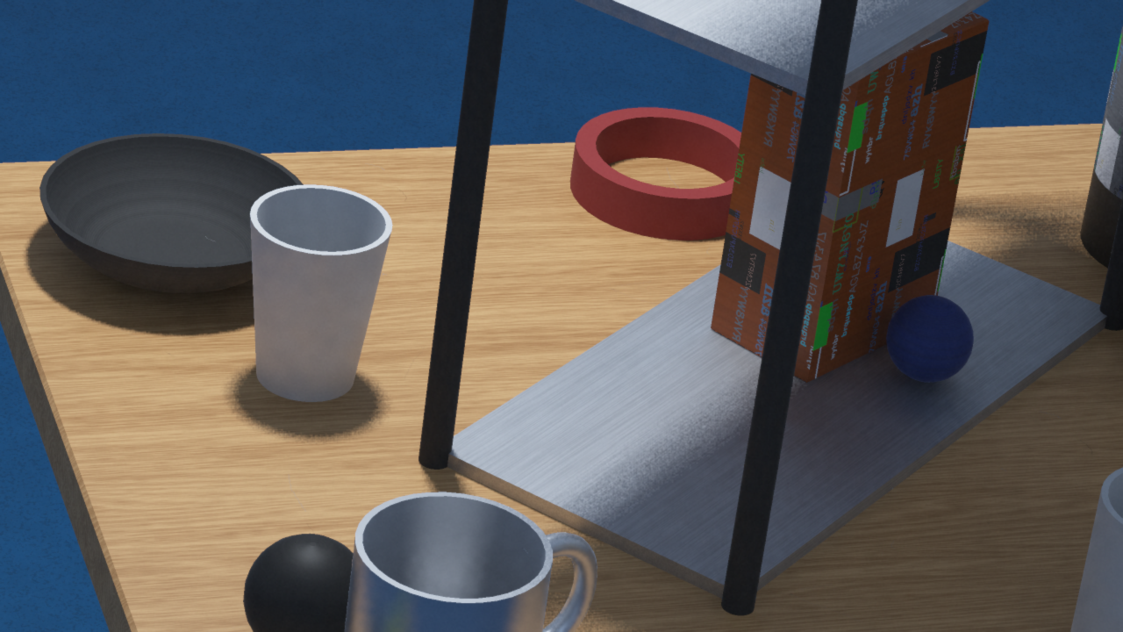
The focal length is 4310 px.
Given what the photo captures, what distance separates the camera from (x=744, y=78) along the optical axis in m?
3.684

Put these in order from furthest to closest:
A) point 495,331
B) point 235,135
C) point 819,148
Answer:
point 235,135
point 495,331
point 819,148

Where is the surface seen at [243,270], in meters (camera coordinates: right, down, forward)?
(-0.150, -0.021, 2.031)

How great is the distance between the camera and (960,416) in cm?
203.5

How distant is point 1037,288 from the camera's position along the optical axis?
7.062 feet

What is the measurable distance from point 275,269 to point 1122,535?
405mm

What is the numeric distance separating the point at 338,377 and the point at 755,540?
0.775ft

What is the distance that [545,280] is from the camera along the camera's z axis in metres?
2.115

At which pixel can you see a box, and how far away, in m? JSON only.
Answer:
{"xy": [863, 204], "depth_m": 2.013}

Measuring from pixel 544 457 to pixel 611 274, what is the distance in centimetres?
19.1

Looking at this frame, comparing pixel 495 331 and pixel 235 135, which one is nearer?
pixel 495 331

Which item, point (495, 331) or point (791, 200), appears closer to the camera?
point (791, 200)

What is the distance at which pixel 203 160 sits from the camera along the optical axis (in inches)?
83.74

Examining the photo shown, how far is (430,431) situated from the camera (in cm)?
194.4

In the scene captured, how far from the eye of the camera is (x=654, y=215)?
2159mm

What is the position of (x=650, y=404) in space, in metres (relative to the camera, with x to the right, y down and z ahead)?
(0.042, 0.041, 2.011)

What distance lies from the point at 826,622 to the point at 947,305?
222 mm

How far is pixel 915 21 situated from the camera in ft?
5.979
